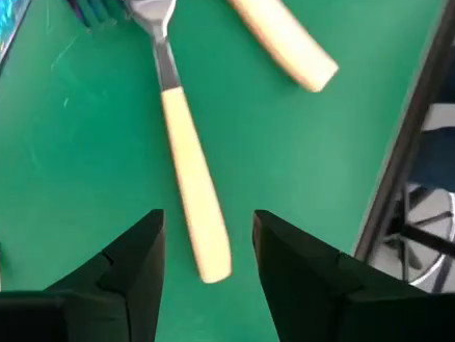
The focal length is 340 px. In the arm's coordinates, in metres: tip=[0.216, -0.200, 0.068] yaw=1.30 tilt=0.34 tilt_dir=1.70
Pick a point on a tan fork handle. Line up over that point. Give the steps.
Tan fork handle: at (207, 227)
Spot straight below the gripper: (156, 175)
Offset right in the image ≈ 0.022 m
Offset up in the image ≈ -0.025 m
Image right, in the arm's axes = (cos(yaw), sin(yaw)) = (cos(1.30), sin(1.30)) = (0.267, 0.964)
Image up, in the arm's axes = (-sin(yaw), cos(yaw)) = (-0.964, 0.267)
Move = offset right × image right + offset up × image up = 0.022 × (0.267, 0.964) + (-0.025) × (-0.964, 0.267) = (0.030, 0.015) m
Goal = tip + move = (0.216, -0.200) + (0.030, 0.015) = (0.246, -0.185) m
Length of the move = √(0.030² + 0.015²) = 0.034 m
Lined up to begin with (within 0.02 m)? 0.034 ≥ 0.02, so no
